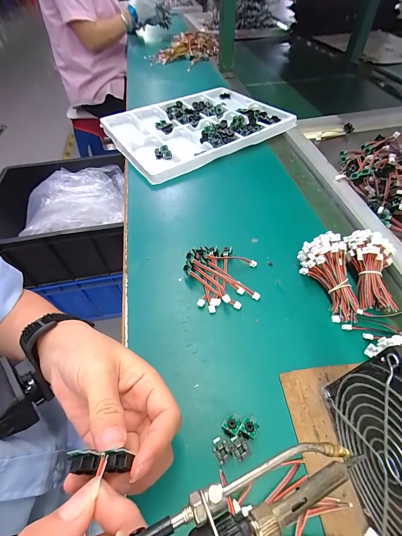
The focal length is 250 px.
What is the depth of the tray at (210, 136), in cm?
58.6
